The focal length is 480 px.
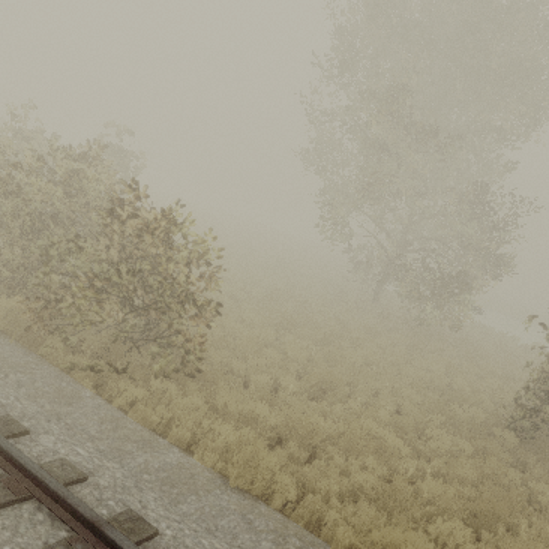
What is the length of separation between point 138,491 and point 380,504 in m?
3.39

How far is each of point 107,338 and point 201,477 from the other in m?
4.49

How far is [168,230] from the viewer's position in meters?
8.56

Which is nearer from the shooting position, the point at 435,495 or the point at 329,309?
the point at 435,495

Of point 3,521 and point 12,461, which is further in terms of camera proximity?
point 12,461

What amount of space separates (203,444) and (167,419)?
0.83m

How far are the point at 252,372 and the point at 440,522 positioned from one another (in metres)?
5.36

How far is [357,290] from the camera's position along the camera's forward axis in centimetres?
2786

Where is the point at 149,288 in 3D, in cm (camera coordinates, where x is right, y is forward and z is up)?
(-213, 864, -32)

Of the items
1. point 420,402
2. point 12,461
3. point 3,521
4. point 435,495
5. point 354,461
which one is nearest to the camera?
point 3,521

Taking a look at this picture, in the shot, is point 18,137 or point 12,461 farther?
point 18,137

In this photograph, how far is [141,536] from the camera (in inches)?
164

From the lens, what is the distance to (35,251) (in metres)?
8.69

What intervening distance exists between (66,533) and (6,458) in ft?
3.69

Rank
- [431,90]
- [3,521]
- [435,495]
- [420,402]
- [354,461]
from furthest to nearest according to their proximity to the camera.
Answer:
[431,90]
[420,402]
[354,461]
[435,495]
[3,521]

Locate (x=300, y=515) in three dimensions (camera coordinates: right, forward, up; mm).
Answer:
(343, 5886, -3157)

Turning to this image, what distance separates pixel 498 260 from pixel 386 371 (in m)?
9.27

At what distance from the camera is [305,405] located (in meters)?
8.94

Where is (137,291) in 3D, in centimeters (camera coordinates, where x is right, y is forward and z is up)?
(-217, 804, -34)

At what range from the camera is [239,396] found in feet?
28.3

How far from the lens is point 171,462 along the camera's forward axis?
5768mm

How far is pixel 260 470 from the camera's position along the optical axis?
18.7 feet
